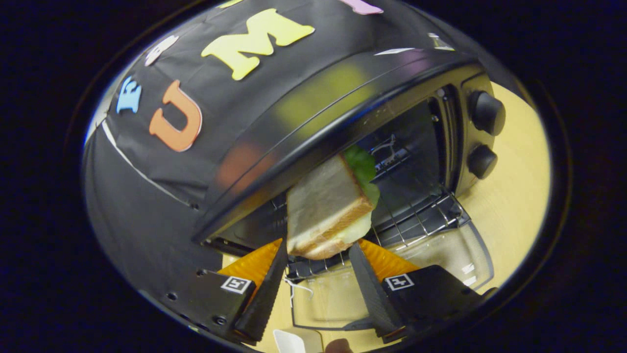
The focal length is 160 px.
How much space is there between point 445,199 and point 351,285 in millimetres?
179

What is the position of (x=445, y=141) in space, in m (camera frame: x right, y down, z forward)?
(0.105, -0.035, 0.094)

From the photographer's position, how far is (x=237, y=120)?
471 millimetres

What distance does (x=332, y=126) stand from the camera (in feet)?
0.252

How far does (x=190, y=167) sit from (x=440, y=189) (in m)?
0.815

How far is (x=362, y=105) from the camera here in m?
0.071

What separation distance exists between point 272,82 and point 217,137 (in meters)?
0.307

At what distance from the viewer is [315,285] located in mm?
196

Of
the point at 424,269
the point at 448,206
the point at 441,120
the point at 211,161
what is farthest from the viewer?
the point at 211,161

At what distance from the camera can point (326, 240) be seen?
0.396ft

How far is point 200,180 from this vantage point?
1.892ft

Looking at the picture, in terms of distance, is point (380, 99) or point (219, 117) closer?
point (380, 99)

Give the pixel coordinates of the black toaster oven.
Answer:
(343, 108)

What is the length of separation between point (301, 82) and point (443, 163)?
1.628 feet

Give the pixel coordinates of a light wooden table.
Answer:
(514, 196)

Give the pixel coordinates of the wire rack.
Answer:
[416, 215]

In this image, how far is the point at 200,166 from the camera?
541 millimetres

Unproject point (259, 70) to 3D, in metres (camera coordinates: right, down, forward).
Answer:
(-0.199, -0.424, 0.377)

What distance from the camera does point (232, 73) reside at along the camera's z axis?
14.19 inches

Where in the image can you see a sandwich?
[325, 208]
